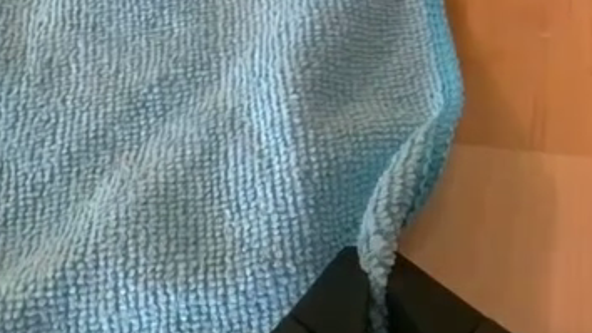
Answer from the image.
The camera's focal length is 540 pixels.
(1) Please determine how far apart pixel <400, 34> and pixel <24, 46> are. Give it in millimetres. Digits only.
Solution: 103
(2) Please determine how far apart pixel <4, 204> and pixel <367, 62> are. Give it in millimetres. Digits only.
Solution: 97
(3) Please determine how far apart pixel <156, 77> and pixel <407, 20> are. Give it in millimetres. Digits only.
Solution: 68
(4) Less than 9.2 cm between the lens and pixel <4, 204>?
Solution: No.
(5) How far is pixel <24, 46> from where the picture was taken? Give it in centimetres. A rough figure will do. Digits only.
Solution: 15
